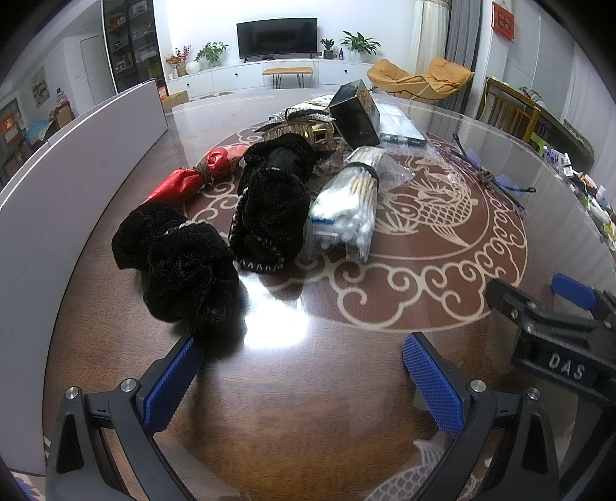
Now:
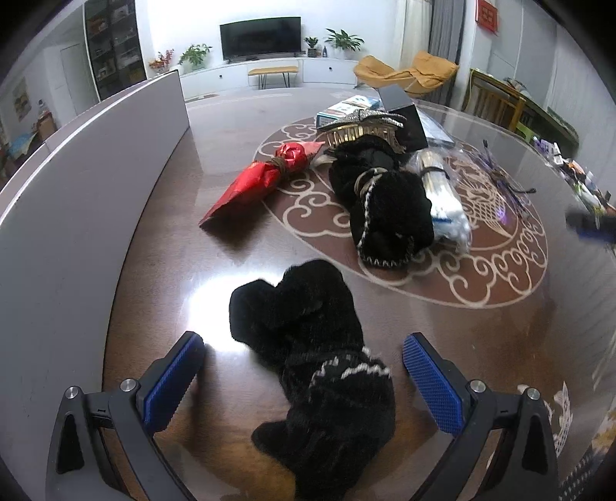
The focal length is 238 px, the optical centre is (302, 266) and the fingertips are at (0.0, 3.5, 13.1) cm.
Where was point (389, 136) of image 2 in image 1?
[313, 134]
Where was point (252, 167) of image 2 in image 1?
[172, 174]
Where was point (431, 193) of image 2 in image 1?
[329, 191]
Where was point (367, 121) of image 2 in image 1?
[294, 119]
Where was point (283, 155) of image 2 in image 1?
[207, 160]
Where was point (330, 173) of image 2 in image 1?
[242, 175]
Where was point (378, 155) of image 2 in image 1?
[282, 153]
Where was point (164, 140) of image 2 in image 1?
[137, 145]
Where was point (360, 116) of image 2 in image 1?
[287, 115]
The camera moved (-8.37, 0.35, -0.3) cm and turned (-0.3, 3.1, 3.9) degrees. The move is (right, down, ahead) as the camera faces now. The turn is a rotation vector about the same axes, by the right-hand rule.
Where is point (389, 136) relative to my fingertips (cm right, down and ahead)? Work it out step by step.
Match in image 1: (313, 134)
Lens distortion: too large to triangulate
Estimated depth ≈ 17.6 cm
Right of the camera ≈ 7.6 cm
Down from the camera ≈ -11.4 cm
From the fingertips = (right, down, depth) - fingertips = (7.6, -11.4, 17.6) - (0.0, 3.5, 13.1) = (7.6, -14.9, 4.5) cm
Would the fingertips close on that exact spot? no
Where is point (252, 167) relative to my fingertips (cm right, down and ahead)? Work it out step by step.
Match in image 1: (172, 174)
Lens distortion: too large to triangulate
Estimated depth ≈ 16.3 cm
Right of the camera ≈ -3.7 cm
Down from the camera ≈ -7.3 cm
From the fingertips = (right, down, depth) - fingertips = (-3.7, -7.3, 16.3) - (0.0, 3.5, 13.1) = (-3.7, -10.8, 3.2) cm
Would the fingertips close on that exact spot? no
